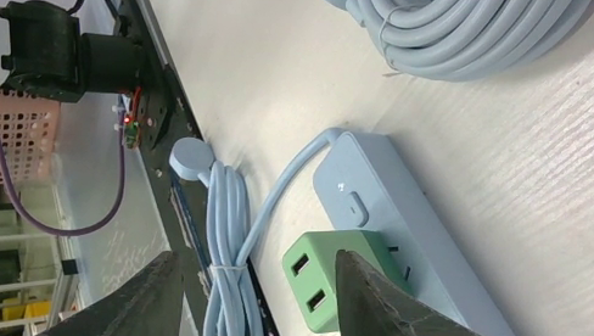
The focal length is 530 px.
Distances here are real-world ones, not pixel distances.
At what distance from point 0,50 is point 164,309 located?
1.442 ft

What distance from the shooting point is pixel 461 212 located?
0.820 ft

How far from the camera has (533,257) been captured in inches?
8.71

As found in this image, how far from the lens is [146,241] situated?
0.595 meters

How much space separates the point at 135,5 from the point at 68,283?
537 mm

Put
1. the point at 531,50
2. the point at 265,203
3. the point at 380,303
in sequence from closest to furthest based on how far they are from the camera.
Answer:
the point at 380,303 < the point at 531,50 < the point at 265,203

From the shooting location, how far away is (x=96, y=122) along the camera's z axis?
757 millimetres

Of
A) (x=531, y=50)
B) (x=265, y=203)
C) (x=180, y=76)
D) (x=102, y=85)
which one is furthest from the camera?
(x=102, y=85)

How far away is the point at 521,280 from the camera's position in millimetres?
226

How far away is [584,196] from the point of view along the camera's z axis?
20.5cm

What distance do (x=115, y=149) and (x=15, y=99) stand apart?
337mm

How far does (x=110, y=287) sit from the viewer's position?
719 millimetres

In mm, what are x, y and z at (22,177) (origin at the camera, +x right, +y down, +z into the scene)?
(-545, 18, 1007)

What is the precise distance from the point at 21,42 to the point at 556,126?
0.452m

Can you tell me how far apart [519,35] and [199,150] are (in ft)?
1.004

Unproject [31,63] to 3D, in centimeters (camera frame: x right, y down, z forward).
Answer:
(-24.8, -9.7, 47.9)

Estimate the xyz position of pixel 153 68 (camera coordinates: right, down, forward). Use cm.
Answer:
(-14.8, -10.2, 54.1)

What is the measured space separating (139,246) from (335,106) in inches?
15.14

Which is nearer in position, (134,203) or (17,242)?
(134,203)

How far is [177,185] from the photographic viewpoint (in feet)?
1.685

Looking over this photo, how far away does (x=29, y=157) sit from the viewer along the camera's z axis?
0.987 meters

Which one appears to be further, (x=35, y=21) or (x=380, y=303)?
(x=35, y=21)

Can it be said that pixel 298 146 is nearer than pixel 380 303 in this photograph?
No
